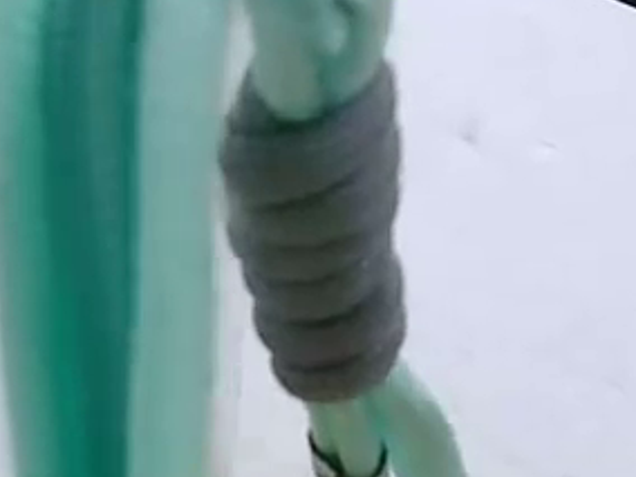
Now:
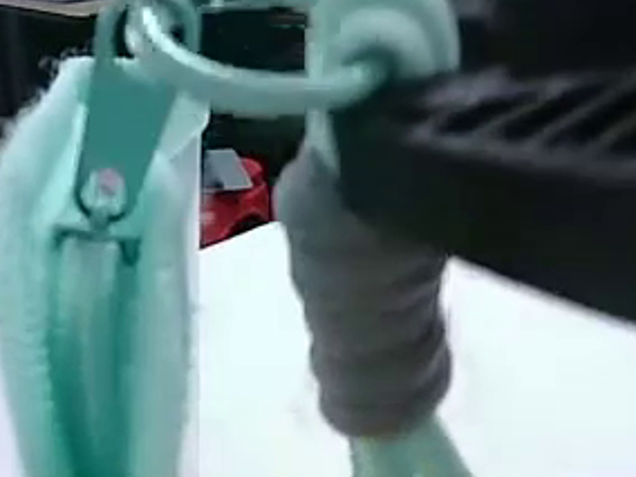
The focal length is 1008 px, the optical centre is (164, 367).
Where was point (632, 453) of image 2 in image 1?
out of view
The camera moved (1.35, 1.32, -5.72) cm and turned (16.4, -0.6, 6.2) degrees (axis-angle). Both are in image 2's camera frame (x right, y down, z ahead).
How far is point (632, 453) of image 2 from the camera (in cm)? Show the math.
Same point in image 1: out of view, so can't triangulate
Depth ~ 46.3 cm
